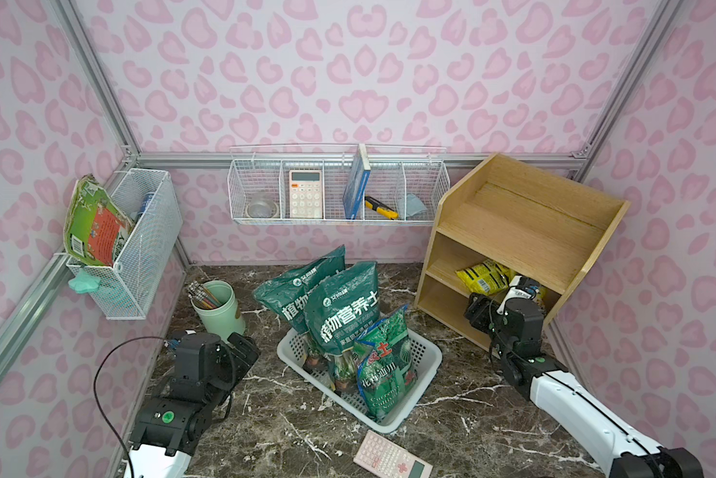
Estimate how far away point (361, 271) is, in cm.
78.0
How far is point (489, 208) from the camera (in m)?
0.905
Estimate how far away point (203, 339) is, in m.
0.553
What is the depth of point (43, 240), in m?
0.695
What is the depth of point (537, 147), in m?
0.969
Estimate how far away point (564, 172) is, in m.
1.021
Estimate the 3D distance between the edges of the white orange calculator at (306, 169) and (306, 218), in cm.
12.9
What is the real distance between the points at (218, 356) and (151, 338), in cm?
14.8
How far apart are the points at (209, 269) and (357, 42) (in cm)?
80.4
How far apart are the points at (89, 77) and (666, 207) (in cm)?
128.5
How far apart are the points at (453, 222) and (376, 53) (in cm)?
41.7
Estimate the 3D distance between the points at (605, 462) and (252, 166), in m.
0.930
